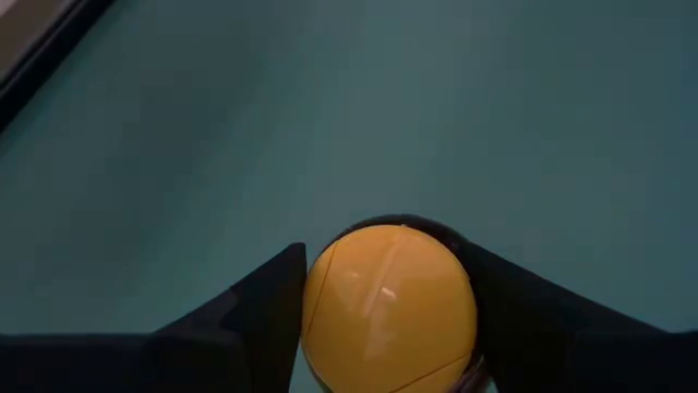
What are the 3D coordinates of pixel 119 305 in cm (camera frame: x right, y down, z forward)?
(-16.3, 7.4, 24.5)

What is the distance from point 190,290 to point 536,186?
24.1cm

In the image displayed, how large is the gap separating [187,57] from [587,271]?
348 millimetres

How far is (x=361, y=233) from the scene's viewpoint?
0.324 ft

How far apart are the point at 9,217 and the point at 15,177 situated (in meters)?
0.04

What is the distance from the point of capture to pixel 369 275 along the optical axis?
0.298 ft

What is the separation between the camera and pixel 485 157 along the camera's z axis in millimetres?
240

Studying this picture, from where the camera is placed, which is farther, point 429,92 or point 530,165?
point 429,92

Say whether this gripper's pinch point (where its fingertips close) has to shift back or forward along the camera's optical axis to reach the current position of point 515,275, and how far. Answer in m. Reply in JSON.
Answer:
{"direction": "back", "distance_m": 0.029}

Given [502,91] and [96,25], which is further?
[96,25]

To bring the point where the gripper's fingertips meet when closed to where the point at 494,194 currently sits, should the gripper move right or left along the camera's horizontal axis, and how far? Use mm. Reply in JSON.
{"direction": "right", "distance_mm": 83}

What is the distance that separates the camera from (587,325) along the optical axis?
5.9 centimetres

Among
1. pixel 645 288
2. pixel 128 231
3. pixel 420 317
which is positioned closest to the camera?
pixel 420 317

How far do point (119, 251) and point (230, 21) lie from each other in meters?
0.22

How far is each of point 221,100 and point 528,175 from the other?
0.786 ft

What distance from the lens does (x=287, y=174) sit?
25.9cm

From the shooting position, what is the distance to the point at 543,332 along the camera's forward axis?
65mm

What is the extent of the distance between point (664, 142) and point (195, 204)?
0.32m

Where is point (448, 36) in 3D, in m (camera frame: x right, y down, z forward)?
(0.076, -0.128, 0.276)

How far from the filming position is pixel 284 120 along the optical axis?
27.4 cm

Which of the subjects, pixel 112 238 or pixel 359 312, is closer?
pixel 359 312

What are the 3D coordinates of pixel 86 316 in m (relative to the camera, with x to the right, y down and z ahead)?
(-0.187, 0.082, 0.246)

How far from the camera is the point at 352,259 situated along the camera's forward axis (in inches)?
3.70

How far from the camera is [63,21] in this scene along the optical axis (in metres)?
0.33

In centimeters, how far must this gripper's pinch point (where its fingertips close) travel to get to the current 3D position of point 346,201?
13.7

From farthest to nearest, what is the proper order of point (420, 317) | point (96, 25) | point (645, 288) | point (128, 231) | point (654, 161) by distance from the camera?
point (96, 25) > point (128, 231) > point (654, 161) > point (645, 288) > point (420, 317)

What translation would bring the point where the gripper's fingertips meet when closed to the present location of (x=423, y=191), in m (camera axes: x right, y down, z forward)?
(0.038, -0.025, 0.129)
